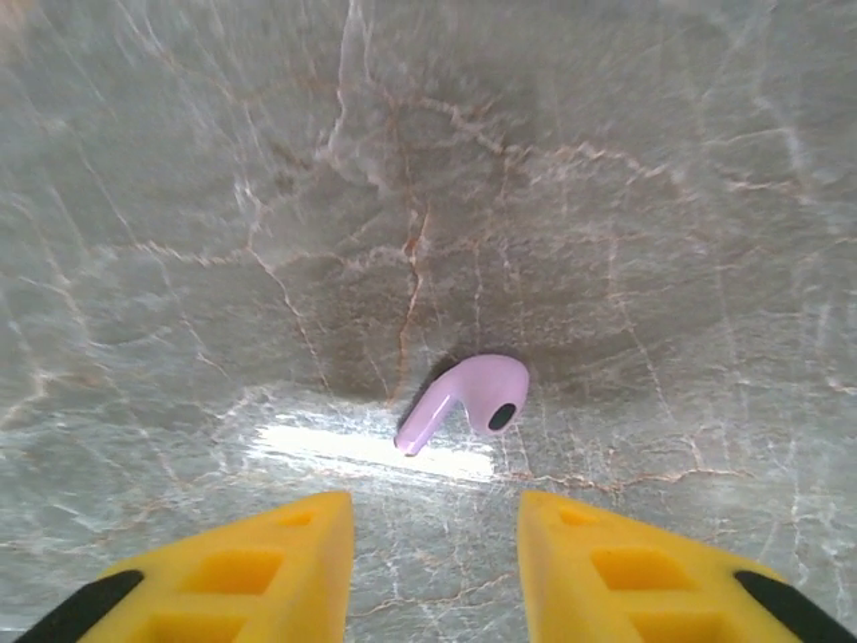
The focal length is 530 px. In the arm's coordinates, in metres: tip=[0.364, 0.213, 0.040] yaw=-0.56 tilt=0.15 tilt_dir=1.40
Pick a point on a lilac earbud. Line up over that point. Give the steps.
Lilac earbud: at (469, 399)
Going straight down, the gripper lands at: (441, 442)
Offset right in the picture ≈ 0.005 m
Offset up in the picture ≈ 0.014 m
Picture right, in the arm's axes = (cos(yaw), sin(yaw)) = (cos(-0.56), sin(-0.56)) = (0.847, -0.531)
Picture up, in the arm's axes = (-sin(yaw), cos(yaw)) = (0.531, 0.847)
Move = offset right * picture right + offset up * picture up = 0.005 * (0.847, -0.531) + 0.014 * (0.531, 0.847) = (0.012, 0.009) m
New position = tip + move = (0.364, 0.213) + (0.012, 0.009) = (0.376, 0.222) m
Distance to move = sqrt(0.012^2 + 0.009^2) = 0.015 m
Lined up before the move (within 0.02 m)? 0.015 < 0.02, so yes
